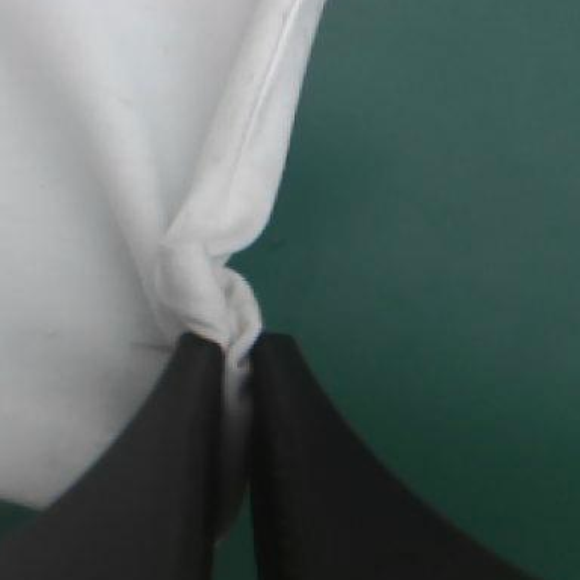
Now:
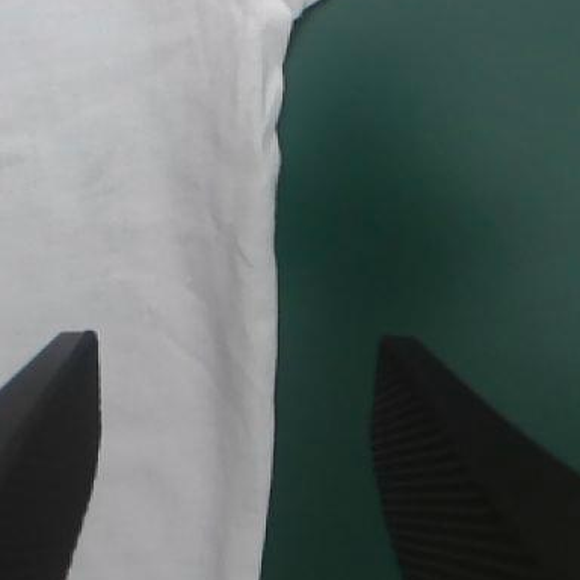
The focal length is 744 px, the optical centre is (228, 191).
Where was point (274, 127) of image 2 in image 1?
out of view
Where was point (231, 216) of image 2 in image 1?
out of view
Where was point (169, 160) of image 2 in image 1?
out of view
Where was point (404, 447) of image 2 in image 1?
on the gripper
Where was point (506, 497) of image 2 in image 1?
on the gripper
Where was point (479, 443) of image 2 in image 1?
on the gripper
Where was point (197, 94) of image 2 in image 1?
out of view
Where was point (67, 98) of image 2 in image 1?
out of view
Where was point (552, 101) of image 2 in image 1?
out of view
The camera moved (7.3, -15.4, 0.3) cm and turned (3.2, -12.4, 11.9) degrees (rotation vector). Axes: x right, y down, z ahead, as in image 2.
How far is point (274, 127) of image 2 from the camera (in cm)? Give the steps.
Same point in image 1: out of view, so can't triangulate
Depth by eye ≈ 19.4 cm
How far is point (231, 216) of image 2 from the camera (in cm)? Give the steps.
Same point in image 1: out of view, so can't triangulate
Depth by eye ≈ 19.6 cm
